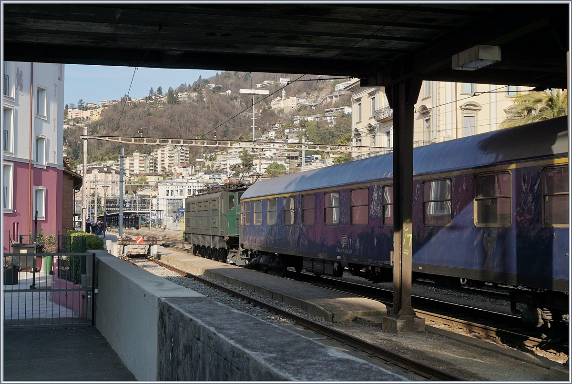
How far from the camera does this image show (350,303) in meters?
12.3

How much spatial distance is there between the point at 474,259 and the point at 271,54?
5174 millimetres

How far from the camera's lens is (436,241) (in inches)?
431

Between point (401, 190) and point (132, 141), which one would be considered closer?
point (401, 190)

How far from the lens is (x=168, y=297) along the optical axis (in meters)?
5.72

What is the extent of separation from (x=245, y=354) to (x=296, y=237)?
1396 cm

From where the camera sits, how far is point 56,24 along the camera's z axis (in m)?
8.48

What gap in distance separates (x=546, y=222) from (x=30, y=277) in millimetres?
14646

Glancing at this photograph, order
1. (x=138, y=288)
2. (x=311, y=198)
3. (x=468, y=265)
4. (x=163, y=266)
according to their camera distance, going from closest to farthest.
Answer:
(x=138, y=288) < (x=468, y=265) < (x=311, y=198) < (x=163, y=266)

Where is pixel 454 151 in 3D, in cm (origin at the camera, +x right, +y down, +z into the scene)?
(322, -78, 1080)

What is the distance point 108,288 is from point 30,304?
551 centimetres

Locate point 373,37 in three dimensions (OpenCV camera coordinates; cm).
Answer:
(145, -254, 933)

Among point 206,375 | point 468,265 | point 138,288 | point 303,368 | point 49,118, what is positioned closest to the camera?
point 303,368

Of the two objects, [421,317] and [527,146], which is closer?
[527,146]

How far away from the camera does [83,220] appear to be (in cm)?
3888

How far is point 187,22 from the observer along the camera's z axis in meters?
8.35

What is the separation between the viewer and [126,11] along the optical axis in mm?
7812

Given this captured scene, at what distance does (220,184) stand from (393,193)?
62.2 feet

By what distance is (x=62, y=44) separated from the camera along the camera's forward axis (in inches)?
381

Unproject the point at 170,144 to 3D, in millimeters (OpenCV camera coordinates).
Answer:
(-6901, -2860, 33781)

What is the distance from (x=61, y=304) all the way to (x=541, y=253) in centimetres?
1126

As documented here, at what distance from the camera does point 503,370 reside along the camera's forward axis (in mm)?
7430

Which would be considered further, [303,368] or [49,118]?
[49,118]
